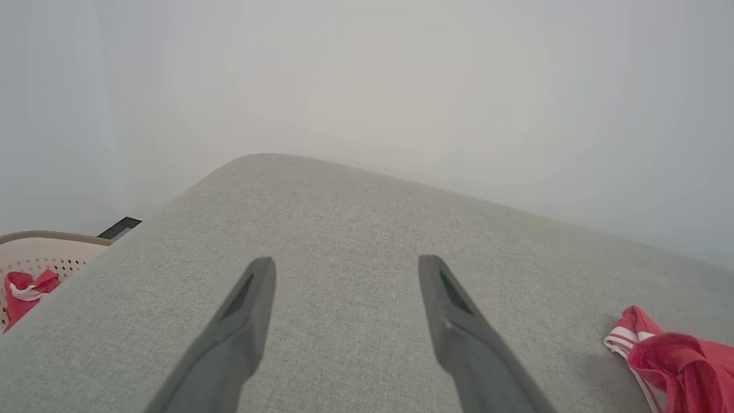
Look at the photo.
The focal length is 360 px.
Of the spot at 26,223 and the spot at 447,353, the one sitting further away is the spot at 26,223.
Of the spot at 148,106 and the spot at 697,18, the one sitting further away is the spot at 148,106.
Of the spot at 556,273 and the spot at 277,378, the one sitting further away is the spot at 556,273.
The real-world distance between the spot at 26,223 and the spot at 697,18 is approximately 45.7 in.
Along the camera's viewing axis, the spot at 628,291 is 14.4 in out.
